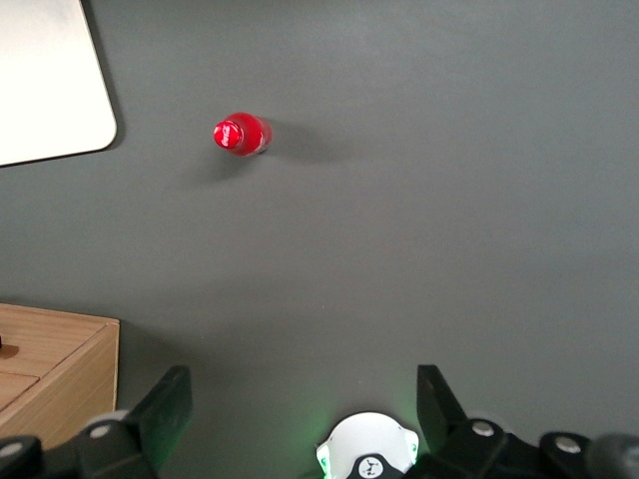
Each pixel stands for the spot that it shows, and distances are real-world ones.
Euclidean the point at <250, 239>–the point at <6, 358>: 35.8 centimetres
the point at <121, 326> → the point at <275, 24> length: 53.6 centimetres
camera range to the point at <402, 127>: 57.9 centimetres
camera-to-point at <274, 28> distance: 53.8 centimetres
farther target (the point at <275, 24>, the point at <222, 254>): the point at <222, 254>
